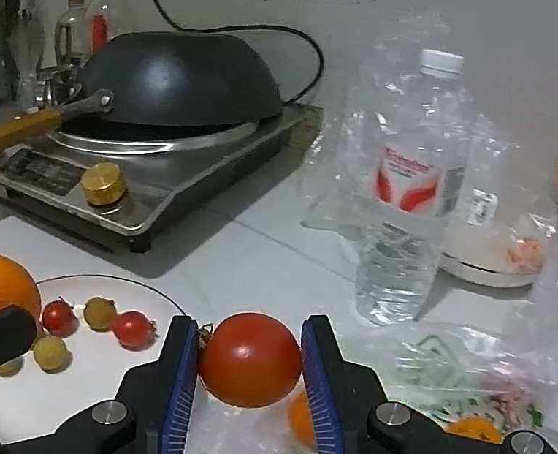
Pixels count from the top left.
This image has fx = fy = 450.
1. Which is the more faraway one, pixel [178, 67] or pixel [415, 139]?
Pixel [178, 67] is further away.
2. Which is the more faraway one, pixel [196, 49] or pixel [27, 397]?
Pixel [196, 49] is further away.
3. Which is the more faraway one, pixel [402, 433] or pixel [377, 294]?
Pixel [377, 294] is further away.
4. How far away from the viewer does pixel [518, 264] sit, in centimeters?
Depth: 39.9 cm.
